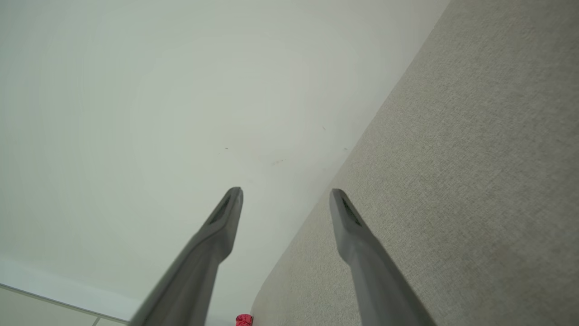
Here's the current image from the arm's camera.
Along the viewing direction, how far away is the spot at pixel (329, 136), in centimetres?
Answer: About 65.5 centimetres.
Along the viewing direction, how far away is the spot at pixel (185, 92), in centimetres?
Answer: About 62.3 centimetres.
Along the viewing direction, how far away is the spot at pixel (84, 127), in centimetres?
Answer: About 67.5 centimetres.
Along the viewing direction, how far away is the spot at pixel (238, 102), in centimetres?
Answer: About 62.7 centimetres.
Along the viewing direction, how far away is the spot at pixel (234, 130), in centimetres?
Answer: About 67.0 centimetres.
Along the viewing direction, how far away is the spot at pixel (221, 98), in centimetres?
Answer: About 62.6 centimetres.
